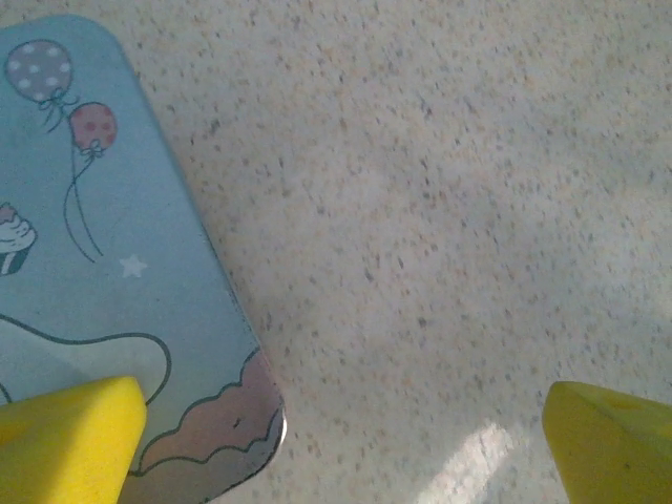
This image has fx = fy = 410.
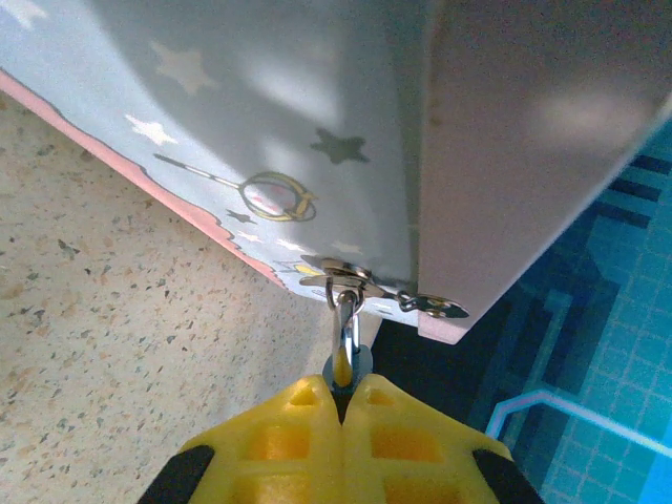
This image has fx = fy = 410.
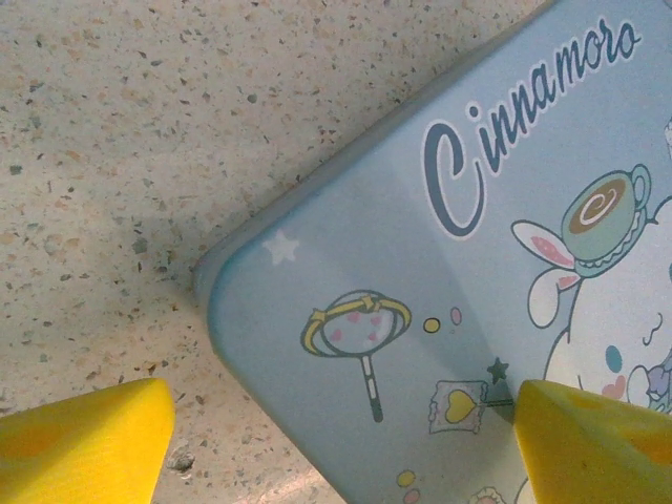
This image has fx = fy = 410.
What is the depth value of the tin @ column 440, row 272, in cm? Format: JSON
{"result_cm": 8.3}

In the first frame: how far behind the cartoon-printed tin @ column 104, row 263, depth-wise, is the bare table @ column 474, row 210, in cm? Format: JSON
{"result_cm": 10.1}

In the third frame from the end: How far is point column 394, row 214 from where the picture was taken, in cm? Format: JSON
{"result_cm": 19.1}

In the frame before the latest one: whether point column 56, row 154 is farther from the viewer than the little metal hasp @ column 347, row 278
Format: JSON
{"result": false}

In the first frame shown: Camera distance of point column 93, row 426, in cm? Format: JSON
{"result_cm": 7.7}

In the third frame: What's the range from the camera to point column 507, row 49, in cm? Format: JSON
{"result_cm": 9.0}

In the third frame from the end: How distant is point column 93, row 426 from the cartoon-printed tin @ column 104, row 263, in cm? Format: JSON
{"result_cm": 3.7}

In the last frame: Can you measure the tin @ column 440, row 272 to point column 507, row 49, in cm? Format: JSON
{"result_cm": 5.3}

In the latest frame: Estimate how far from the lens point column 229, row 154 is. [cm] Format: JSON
{"result_cm": 14.0}

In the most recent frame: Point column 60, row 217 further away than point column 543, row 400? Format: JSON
{"result": true}

